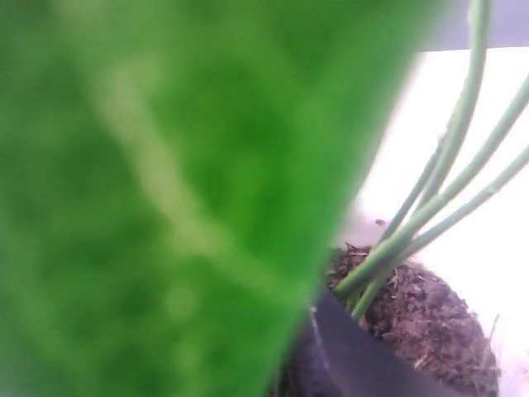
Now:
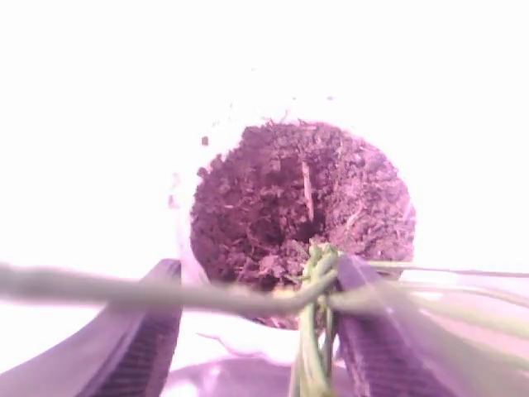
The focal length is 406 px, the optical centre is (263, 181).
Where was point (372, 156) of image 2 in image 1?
[434, 288]
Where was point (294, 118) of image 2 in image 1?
[342, 243]
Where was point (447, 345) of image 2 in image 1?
on the gripper
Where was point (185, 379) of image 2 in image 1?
out of view
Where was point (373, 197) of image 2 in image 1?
[440, 337]
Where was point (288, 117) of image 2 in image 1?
[334, 241]
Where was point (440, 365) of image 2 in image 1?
on the gripper
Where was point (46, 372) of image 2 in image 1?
on the gripper
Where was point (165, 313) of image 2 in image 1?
on the gripper
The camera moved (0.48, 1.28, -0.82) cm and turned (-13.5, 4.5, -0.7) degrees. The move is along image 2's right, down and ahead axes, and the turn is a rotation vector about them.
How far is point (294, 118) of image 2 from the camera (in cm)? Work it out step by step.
In image 1: (342, 243)
Lens distortion: small
Corrected for the turn = (342, 243) rotated by (13.5, -4.5, 0.7) degrees = (309, 147)
Shift in y = 147 − 118 = 29 px
Pixels from centre = 147 − 181 = -34 px
Depth = (focal length × move down − pixels from centre × move ahead) ÷ shift = (406 × 1.28 − (-34) × (-0.82)) ÷ 29 = (519.68 − 27.88) ÷ 29 = 491.8 ÷ 29 = 17.0 cm
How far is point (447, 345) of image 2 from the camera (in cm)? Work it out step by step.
In image 1: it moves with the camera, so can't triangulate
Estimated depth ≈ 7.6 cm
